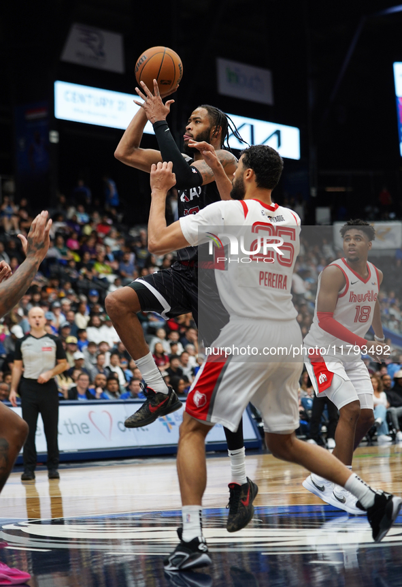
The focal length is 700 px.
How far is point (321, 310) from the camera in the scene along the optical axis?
18.4ft

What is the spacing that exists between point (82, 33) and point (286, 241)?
748 inches

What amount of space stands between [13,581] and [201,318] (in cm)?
208

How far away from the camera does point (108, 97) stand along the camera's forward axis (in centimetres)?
2067

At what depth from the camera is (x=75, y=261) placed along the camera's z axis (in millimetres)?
16266

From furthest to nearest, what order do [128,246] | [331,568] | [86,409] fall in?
[128,246]
[86,409]
[331,568]

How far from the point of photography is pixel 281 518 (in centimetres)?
496

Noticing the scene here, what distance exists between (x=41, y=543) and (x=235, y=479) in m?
1.29

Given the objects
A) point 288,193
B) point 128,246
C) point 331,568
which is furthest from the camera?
point 288,193

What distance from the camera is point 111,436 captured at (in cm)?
1123

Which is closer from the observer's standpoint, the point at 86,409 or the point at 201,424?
the point at 201,424

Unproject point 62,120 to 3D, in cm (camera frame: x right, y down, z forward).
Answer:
(-400, -499, 2030)

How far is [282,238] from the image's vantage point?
154 inches

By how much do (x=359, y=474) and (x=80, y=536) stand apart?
156 inches

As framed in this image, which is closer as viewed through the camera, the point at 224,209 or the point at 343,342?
the point at 224,209

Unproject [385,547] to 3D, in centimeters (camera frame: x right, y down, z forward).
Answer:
(103, 142, 392)

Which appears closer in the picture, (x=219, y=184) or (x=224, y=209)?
(x=224, y=209)

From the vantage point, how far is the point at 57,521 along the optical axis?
17.5ft

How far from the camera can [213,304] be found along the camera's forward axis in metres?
4.77

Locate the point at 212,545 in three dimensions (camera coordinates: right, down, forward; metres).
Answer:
(0.07, 1.50, 4.18)

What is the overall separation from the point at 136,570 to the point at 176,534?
93cm

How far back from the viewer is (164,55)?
4.95 metres

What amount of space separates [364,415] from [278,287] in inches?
93.3
